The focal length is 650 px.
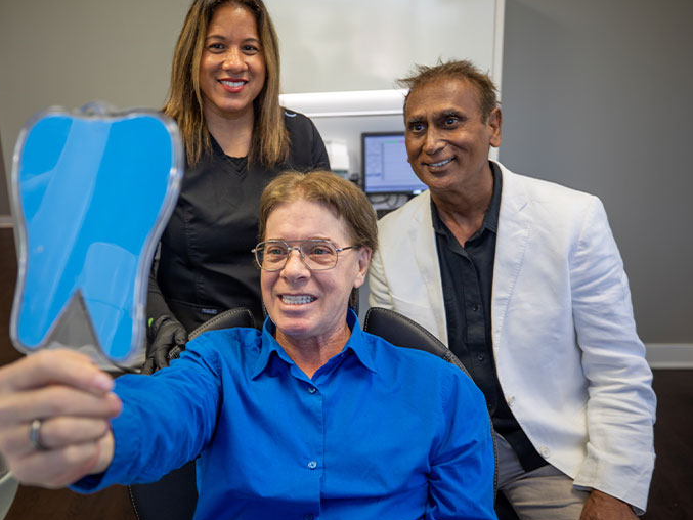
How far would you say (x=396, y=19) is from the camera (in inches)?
120

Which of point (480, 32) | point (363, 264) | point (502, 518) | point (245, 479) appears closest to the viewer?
point (245, 479)

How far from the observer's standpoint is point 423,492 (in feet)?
3.94

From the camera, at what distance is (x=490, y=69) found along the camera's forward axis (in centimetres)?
306

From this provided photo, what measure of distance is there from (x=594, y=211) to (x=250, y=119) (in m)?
0.88

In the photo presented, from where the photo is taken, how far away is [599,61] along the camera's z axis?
3385mm

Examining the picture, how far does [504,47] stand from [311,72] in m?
1.06

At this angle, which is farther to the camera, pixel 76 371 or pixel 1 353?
pixel 1 353

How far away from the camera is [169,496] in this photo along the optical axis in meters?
1.23

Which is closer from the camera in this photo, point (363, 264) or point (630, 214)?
point (363, 264)

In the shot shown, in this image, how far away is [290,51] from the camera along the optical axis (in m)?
3.07

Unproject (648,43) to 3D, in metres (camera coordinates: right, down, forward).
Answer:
(1.54, -1.10, 3.35)

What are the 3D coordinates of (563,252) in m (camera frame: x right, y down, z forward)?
(0.52, -0.02, 1.58)

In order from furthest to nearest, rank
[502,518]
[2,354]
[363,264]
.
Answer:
[2,354] → [502,518] → [363,264]

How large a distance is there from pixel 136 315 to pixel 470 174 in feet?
3.90

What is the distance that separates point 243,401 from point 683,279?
3.14m

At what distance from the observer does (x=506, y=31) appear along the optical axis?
3.39 m

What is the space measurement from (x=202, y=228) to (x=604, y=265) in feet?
3.17

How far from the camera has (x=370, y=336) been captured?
133cm

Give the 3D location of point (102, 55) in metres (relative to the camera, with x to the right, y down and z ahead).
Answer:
(-1.30, -1.09, 3.42)

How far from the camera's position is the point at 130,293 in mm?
604

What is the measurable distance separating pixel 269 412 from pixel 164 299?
0.53 m

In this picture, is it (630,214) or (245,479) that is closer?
(245,479)
